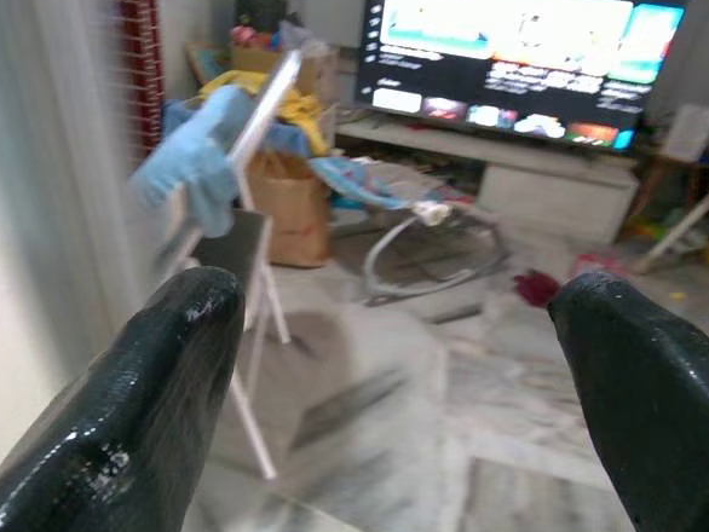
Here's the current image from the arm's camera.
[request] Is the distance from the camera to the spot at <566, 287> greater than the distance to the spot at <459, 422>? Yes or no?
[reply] No.
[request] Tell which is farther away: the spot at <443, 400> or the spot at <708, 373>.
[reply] The spot at <443, 400>.
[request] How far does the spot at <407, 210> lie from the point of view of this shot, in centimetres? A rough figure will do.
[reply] 139 cm.
